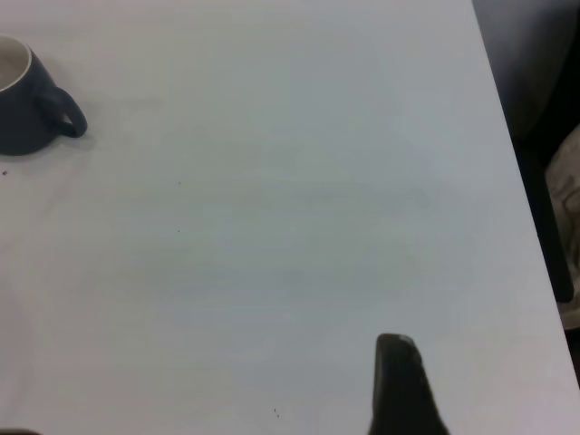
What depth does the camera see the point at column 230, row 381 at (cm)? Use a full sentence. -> The estimated depth of the point at column 230, row 381 from the camera is 46.2 centimetres.
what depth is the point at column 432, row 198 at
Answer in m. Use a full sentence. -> The point at column 432, row 198 lies at roughly 0.551 metres from the camera.
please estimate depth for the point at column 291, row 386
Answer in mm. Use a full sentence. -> The z-distance from the camera to the point at column 291, row 386 is 461 millimetres.
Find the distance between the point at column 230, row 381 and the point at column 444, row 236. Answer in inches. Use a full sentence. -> The actual distance between the point at column 230, row 381 and the point at column 444, row 236 is close to 9.5 inches.
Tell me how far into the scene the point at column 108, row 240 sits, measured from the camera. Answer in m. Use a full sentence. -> The distance from the camera to the point at column 108, row 240 is 0.521 metres.
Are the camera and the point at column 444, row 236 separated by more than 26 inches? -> no
